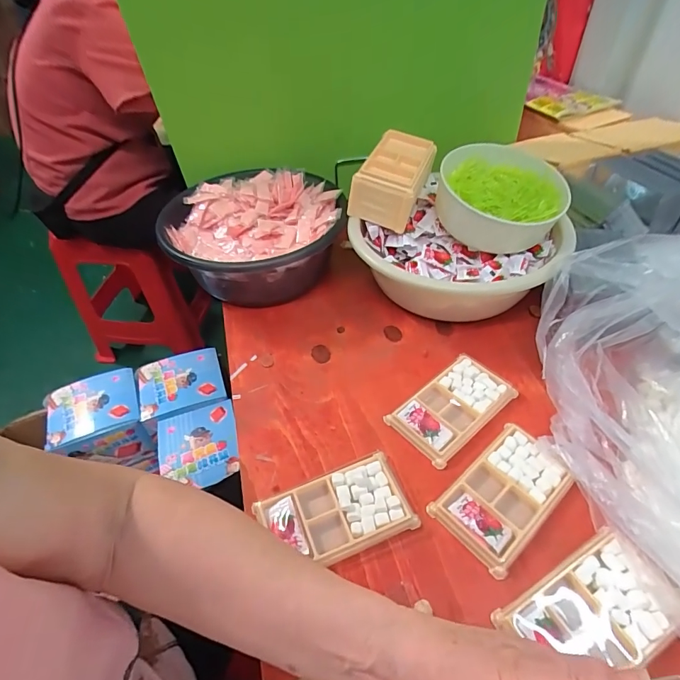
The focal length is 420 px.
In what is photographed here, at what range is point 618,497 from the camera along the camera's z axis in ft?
1.110

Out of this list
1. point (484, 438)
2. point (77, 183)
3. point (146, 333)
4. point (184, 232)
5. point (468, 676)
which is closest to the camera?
point (468, 676)

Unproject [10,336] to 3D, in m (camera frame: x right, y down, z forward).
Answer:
(-1.510, -0.015, 1.912)

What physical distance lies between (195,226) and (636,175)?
68.6 cm

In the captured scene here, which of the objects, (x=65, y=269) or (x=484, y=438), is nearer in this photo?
(x=484, y=438)

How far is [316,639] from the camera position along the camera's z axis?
0.247 meters

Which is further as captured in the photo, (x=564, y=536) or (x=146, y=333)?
(x=146, y=333)

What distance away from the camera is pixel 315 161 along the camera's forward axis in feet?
2.034

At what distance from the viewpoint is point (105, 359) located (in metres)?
1.426

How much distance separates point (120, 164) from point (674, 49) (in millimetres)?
1207

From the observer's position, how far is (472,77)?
20.09 inches

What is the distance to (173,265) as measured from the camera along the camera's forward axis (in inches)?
44.66

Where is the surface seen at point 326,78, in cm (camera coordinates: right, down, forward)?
(-1.2, -23.2, 36.9)

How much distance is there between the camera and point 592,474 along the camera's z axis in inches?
14.06

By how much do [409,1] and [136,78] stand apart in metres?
0.770

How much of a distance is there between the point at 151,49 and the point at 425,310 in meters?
0.442

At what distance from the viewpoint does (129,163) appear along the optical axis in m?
1.000

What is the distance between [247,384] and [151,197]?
2.524ft

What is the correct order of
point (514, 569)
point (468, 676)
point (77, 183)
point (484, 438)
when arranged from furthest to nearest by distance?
1. point (77, 183)
2. point (484, 438)
3. point (514, 569)
4. point (468, 676)

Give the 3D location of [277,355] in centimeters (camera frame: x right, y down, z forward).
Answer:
(-8.1, 2.0, 54.1)

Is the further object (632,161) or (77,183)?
(77,183)

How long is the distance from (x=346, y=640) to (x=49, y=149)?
1118 mm

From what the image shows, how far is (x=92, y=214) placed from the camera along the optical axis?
1.001 metres
